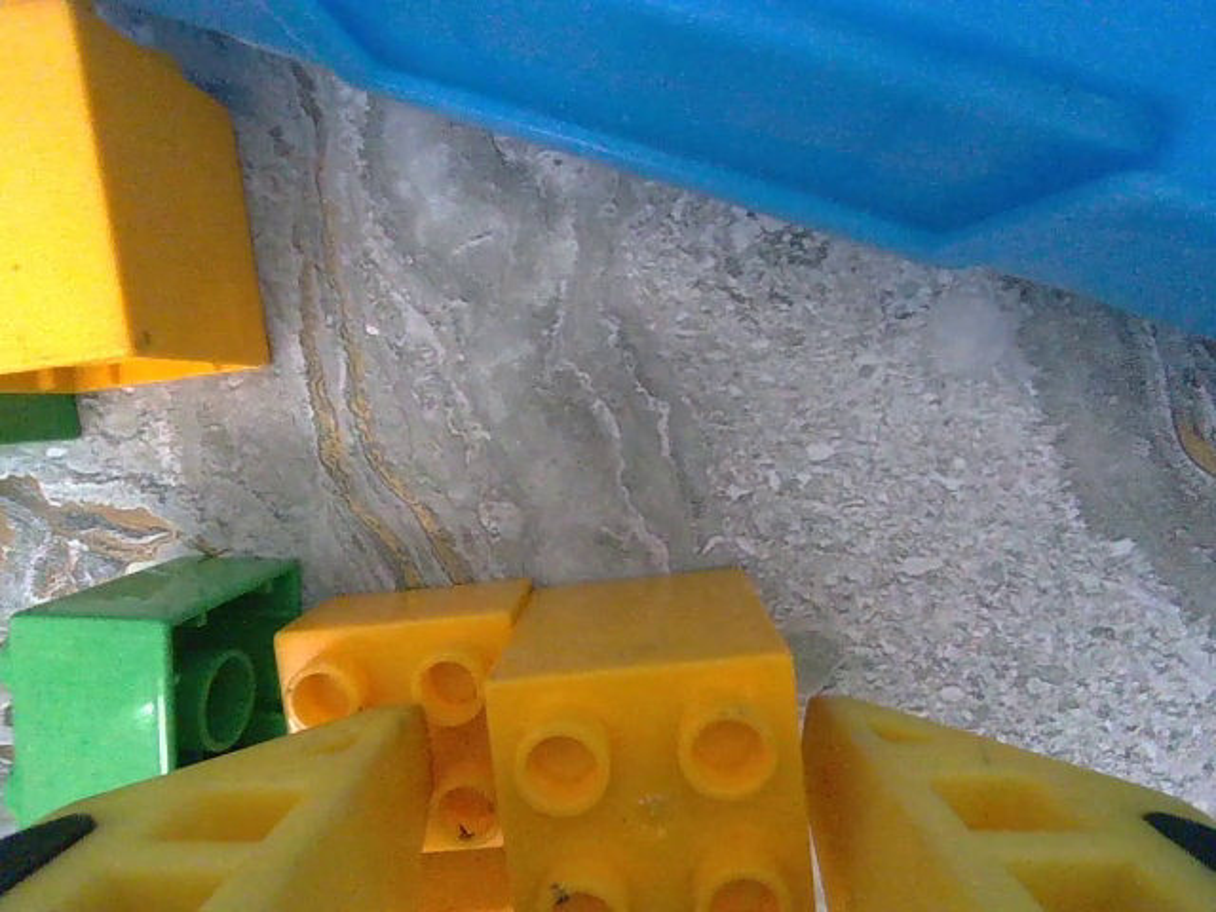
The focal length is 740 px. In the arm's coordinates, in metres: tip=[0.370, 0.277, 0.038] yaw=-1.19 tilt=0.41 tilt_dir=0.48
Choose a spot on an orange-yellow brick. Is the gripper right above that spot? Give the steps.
Orange-yellow brick: pixel (643, 694)
Going straight down, the gripper lands at: (619, 737)
Gap right in the picture ≈ 0.004 m
Gap up in the picture ≈ 0.012 m
Picture right, in the arm's axes = (cos(yaw), sin(yaw)) = (cos(-1.19), sin(-1.19)) = (0.372, -0.928)
Picture up, in the arm's axes = (-sin(yaw), cos(yaw)) = (0.928, 0.372)
Move = gap right × picture right + gap up × picture up = 0.004 × (0.372, -0.928) + 0.012 × (0.928, 0.372) = (0.013, 0.001) m
New position = tip + move = (0.370, 0.277) + (0.013, 0.001) = (0.383, 0.278) m
Distance to move = √(0.013² + 0.001²) = 0.013 m
Lined up (within 0.02 m)? 0.013 < 0.02, so yes
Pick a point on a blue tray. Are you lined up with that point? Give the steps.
Blue tray: pixel (1028, 137)
Going straight down, the gripper lands at: (619, 737)
Gap right in the picture ≈ 0.034 m
Gap up in the picture ≈ 0.061 m
Picture right, in the arm's axes = (cos(yaw), sin(yaw)) = (cos(-1.19), sin(-1.19)) = (0.372, -0.928)
Picture up, in the arm's axes = (-sin(yaw), cos(yaw)) = (0.928, 0.372)
Move = gap right × picture right + gap up × picture up = 0.034 × (0.372, -0.928) + 0.061 × (0.928, 0.372) = (0.069, -0.009) m
New position = tip + move = (0.370, 0.277) + (0.069, -0.009) = (0.439, 0.268) m
Distance to move = √(0.069² + (-0.009)²) = 0.070 m
Lined up (within 0.02 m)? 0.070 ≥ 0.02, so no
